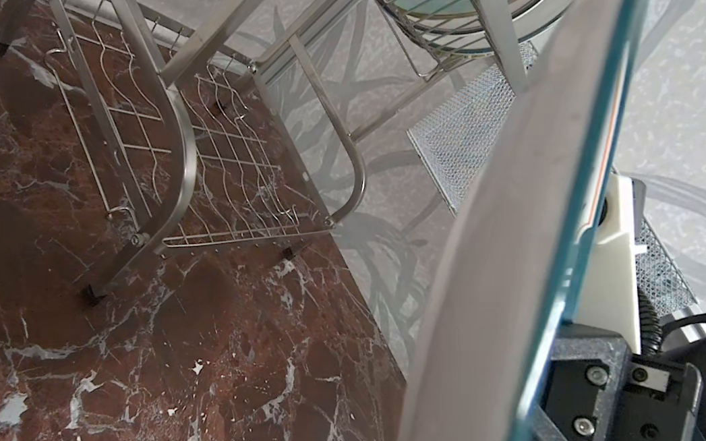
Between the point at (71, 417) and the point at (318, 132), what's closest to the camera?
The point at (71, 417)
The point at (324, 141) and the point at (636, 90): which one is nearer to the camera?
The point at (636, 90)
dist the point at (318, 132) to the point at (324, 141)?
About 2.0 centimeters
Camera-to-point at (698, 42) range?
About 66.3 centimeters
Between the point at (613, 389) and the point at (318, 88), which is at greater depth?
The point at (318, 88)
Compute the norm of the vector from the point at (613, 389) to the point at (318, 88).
About 47.6 centimeters
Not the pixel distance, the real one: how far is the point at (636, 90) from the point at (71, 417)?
About 74.9 centimeters
